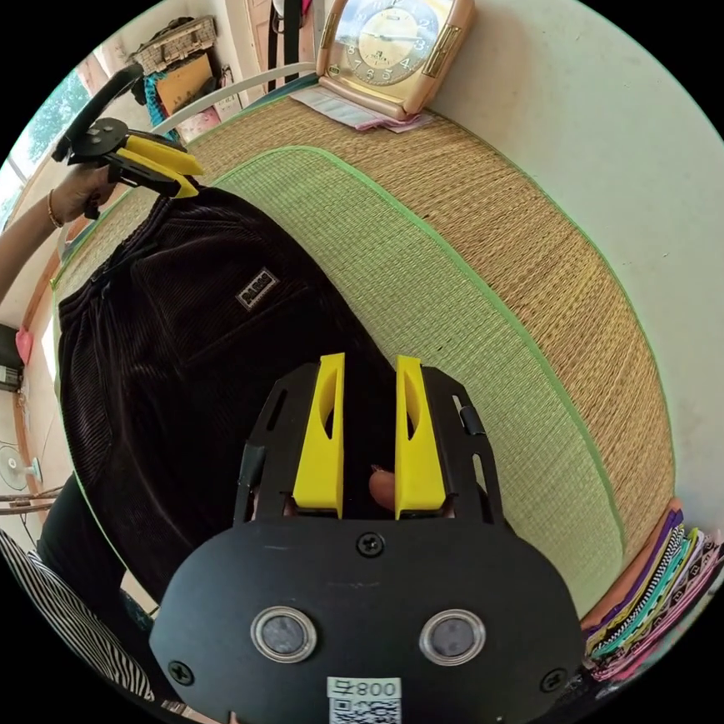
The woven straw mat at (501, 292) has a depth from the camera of 0.229m.
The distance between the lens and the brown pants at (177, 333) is 0.212m.
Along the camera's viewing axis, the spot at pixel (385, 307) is 0.226m out.
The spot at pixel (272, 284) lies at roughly 0.222m from the camera.
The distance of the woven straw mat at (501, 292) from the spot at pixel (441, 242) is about 0.088m.
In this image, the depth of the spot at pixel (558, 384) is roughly 0.210m.
